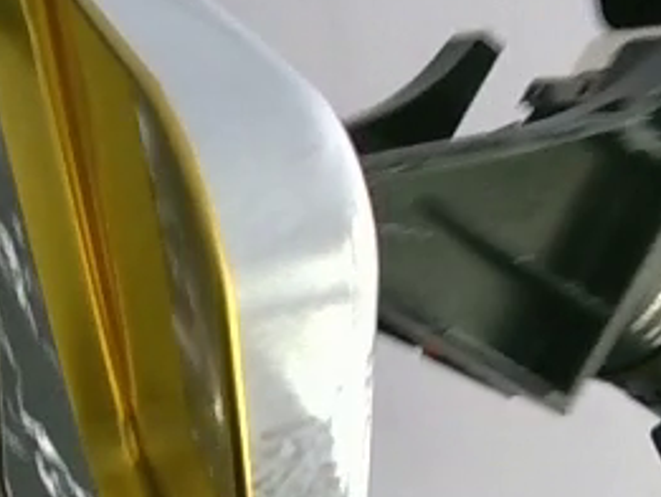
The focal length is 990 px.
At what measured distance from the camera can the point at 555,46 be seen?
24.10 inches

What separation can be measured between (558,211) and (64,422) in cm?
41.7

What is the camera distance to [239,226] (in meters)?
0.089

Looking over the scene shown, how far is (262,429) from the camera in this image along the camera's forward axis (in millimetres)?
90

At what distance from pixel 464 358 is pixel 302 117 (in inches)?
4.91

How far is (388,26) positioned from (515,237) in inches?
16.43

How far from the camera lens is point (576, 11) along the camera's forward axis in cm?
60.4

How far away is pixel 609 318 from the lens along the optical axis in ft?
0.706

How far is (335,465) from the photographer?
0.094 m

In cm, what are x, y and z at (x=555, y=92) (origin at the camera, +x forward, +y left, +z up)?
(30.6, -6.8, 4.6)

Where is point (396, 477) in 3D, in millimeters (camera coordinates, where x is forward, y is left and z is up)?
(735, -50, -174)

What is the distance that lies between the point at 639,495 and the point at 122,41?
0.698 metres

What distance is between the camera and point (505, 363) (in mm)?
214

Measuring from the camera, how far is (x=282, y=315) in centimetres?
8.8

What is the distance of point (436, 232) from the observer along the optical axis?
20.8 centimetres

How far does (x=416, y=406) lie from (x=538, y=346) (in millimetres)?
504

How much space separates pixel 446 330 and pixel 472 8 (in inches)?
16.93

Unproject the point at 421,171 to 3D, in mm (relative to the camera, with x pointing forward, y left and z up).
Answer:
(207, -19, 15)
